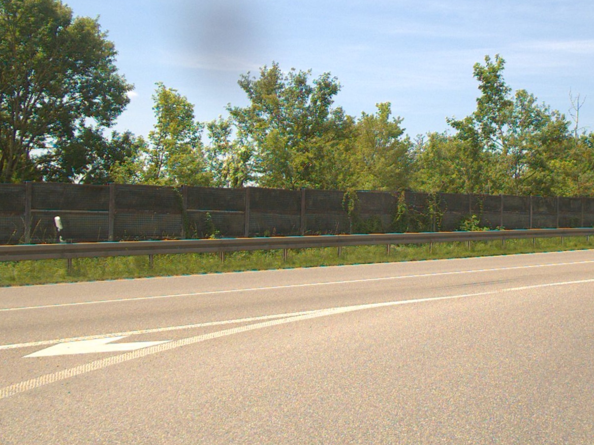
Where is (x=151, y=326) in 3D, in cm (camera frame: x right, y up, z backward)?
(-186, -126, -1074)

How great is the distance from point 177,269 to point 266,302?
21.8 feet

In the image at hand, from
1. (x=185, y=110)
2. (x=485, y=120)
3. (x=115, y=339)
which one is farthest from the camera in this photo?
(x=485, y=120)

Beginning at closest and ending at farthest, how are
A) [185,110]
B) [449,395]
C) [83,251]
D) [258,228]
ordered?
[449,395], [83,251], [258,228], [185,110]

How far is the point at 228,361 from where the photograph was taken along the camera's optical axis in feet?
26.9

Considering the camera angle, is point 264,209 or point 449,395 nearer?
point 449,395

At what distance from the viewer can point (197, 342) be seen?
9.38 meters

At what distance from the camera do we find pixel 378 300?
13385mm

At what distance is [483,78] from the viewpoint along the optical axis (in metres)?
41.8

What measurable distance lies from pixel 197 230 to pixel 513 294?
33.0ft

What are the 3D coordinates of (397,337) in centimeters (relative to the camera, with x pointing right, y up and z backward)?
(118, -129, -962)

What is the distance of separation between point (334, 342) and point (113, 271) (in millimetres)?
10426

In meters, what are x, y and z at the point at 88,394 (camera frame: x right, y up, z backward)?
(-1.70, -1.34, -6.94)

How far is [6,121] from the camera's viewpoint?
34.6 m

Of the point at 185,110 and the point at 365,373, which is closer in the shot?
the point at 365,373

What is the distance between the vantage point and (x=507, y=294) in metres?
14.2

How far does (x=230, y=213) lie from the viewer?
74.1 feet

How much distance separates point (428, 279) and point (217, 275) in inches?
201

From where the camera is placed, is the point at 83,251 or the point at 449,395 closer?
the point at 449,395

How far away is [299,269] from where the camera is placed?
21189 mm

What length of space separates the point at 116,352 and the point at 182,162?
13930 mm

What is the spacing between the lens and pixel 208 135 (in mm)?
26345

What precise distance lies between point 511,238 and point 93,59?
16541mm
